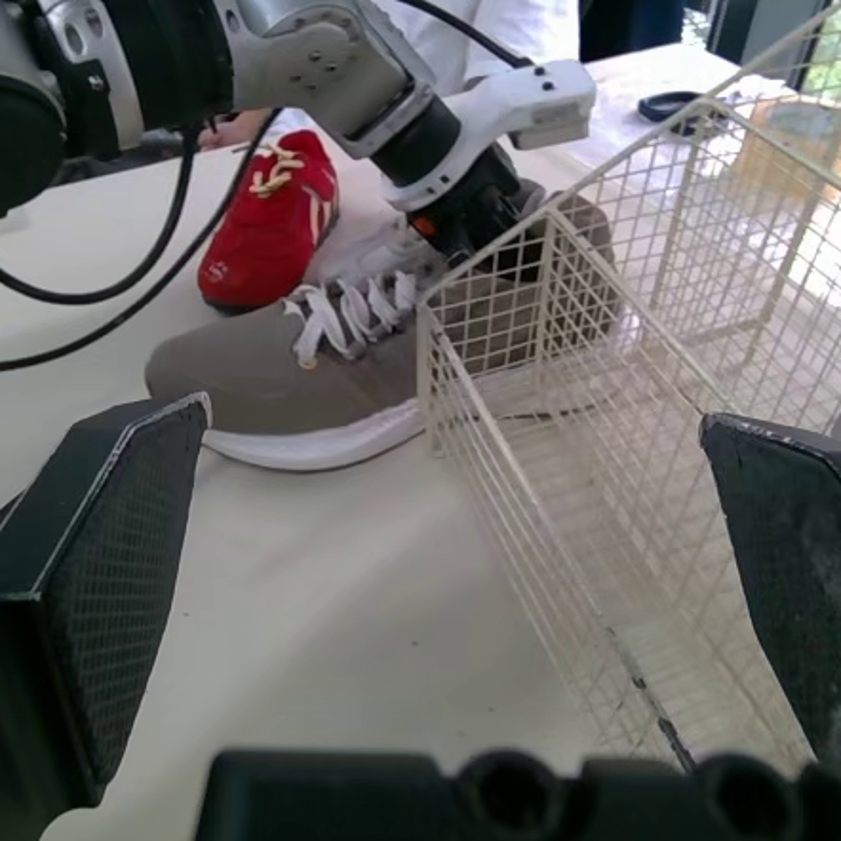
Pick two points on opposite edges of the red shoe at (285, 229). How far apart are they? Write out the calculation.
Physical size ≈ 6.4 cm
Edges: (232, 203), (316, 245)
Size in pixels = √((316 - 232)² + (245 - 203)²) = 94 px
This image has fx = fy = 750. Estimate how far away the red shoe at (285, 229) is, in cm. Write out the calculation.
Distance = focal length · physical size / size in pixels = 750 · 6.4 / 94 = 51.1 cm
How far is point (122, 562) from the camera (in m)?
0.072
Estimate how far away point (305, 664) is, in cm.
31.9
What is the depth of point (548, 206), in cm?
32.1
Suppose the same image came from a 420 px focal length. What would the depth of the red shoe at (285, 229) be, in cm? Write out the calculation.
Distance = focal length · physical size / size in pixels = 420 · 6.4 / 94 = 28.6 cm
